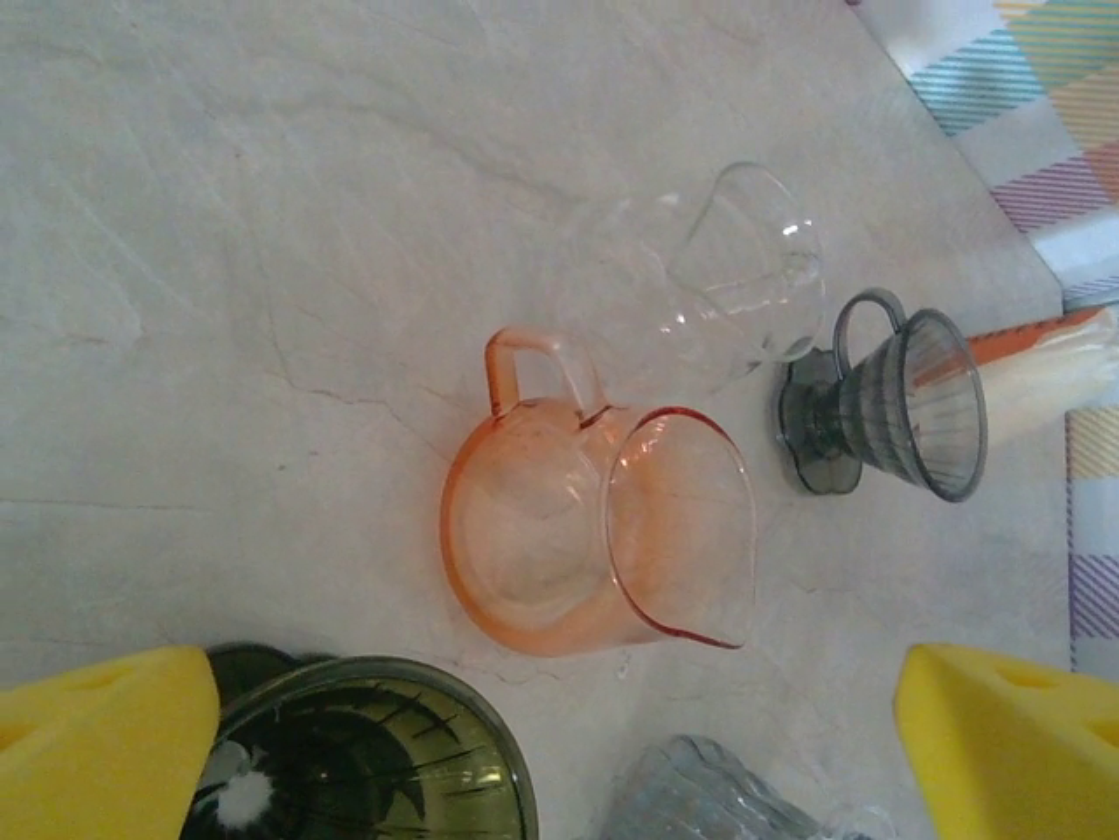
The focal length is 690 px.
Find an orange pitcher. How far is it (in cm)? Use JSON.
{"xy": [553, 520], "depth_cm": 29.7}
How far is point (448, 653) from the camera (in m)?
0.261
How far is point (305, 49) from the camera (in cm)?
25.8
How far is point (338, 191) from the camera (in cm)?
25.9
